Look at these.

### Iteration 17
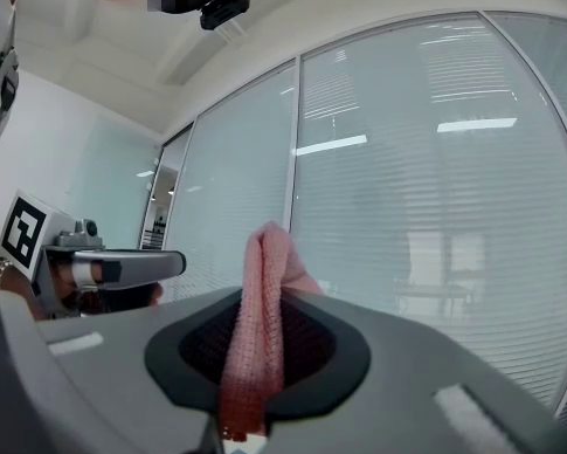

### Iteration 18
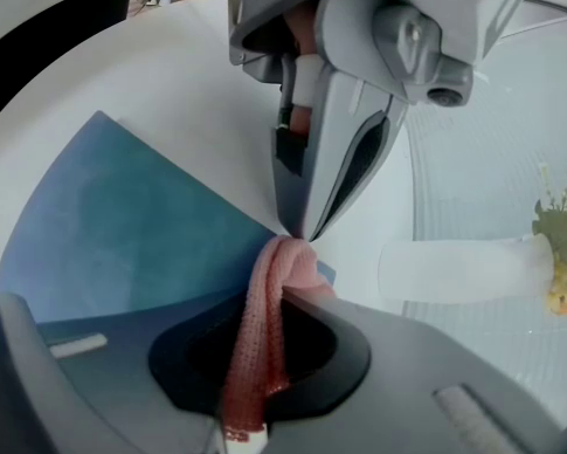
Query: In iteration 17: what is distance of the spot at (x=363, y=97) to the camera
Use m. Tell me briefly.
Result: Depth: 0.585 m.
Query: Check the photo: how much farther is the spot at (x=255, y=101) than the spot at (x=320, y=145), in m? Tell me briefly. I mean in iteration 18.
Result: Depth difference is 0.059 m.
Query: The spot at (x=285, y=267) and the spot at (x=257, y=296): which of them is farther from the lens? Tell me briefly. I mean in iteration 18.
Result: The spot at (x=285, y=267) is more distant.
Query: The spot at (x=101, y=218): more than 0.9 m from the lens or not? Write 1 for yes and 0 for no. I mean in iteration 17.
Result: 1
